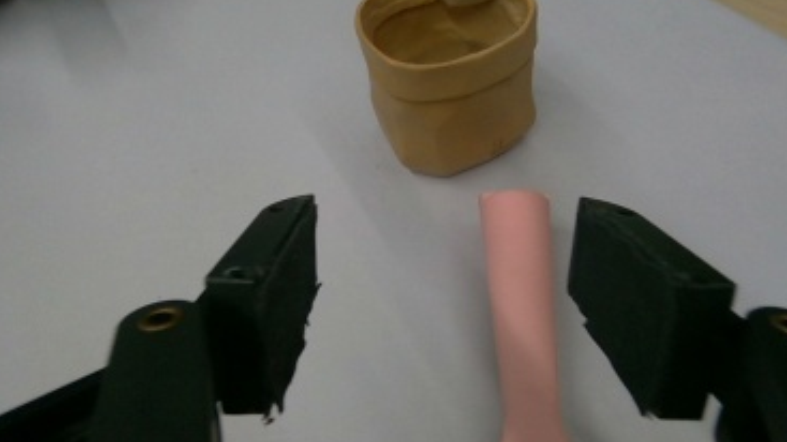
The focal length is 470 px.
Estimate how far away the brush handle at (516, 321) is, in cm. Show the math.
Actual size ≈ 2.2 cm
Edge pixels: (494, 323), (554, 318)
Apparent size = √((554 − 494)² + (323 − 318)²) = 60 px
Distance from the camera = focal length × actual size / apparent size = 470 × 2.2 / 60 = 17.2 cm
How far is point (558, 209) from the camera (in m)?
0.228
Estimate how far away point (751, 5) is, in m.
0.316
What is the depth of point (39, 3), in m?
0.371
